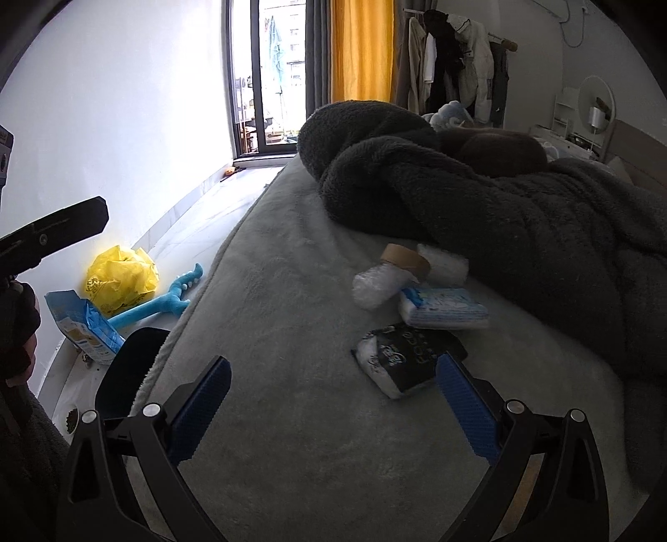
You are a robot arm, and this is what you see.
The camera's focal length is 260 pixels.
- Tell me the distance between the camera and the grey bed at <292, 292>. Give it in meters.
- Relative to the camera, the grey bed at <292, 292> sits at a depth of 0.233 m.
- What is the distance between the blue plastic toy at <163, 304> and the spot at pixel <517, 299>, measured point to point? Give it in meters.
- A straight line from the blue plastic toy at <163, 304> to the spot at pixel <517, 299> would be 0.976 m long.
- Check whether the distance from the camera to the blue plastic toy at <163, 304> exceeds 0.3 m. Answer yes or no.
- yes
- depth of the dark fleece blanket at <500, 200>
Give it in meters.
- The z-distance from the camera to the dark fleece blanket at <500, 200> is 0.236 m.
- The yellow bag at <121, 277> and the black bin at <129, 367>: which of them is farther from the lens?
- Between the yellow bag at <121, 277> and the black bin at <129, 367>, the more distant from the lens is the yellow bag.
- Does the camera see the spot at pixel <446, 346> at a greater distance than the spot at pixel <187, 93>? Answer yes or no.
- no
